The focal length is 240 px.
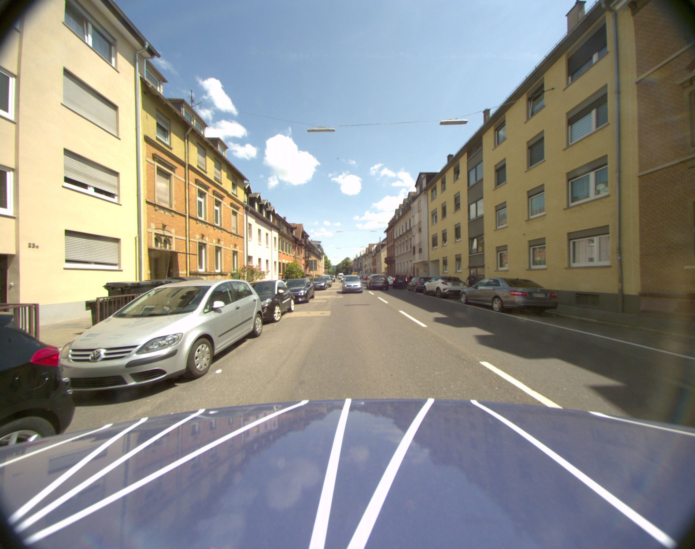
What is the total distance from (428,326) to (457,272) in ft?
54.0

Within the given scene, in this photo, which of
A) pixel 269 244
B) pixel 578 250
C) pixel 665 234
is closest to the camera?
pixel 665 234

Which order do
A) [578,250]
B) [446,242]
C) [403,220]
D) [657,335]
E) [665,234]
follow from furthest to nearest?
[403,220] > [446,242] > [578,250] > [665,234] > [657,335]

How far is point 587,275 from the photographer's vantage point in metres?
10.3

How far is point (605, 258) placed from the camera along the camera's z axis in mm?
10075

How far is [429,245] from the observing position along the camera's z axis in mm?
29140

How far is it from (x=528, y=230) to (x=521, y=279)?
9.21 feet

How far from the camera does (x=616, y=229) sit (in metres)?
9.23

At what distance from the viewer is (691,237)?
723 cm

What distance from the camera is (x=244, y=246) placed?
2192cm

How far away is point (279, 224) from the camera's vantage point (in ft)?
115

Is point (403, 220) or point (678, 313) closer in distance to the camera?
point (678, 313)

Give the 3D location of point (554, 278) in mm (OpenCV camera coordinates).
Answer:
(10066, 79, 11973)

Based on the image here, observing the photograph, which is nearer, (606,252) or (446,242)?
(606,252)

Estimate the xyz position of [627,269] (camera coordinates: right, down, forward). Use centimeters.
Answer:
(1013, -27, 888)

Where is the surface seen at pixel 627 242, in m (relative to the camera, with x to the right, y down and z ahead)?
(10.10, -1.25, 8.85)

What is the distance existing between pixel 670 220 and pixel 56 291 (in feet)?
64.7

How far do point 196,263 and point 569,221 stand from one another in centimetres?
1981

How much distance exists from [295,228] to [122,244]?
112 ft

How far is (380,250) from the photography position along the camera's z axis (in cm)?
6788

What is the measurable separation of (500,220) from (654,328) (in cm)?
1049

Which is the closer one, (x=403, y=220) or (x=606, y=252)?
(x=606, y=252)

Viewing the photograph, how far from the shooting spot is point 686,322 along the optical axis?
7334 mm
